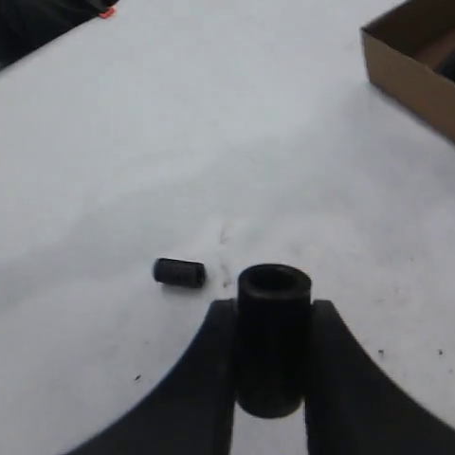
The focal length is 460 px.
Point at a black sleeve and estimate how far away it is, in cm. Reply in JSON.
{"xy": [273, 332], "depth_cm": 10.1}
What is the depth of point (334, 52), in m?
0.471
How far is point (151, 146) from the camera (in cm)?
44.8
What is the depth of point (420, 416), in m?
0.071
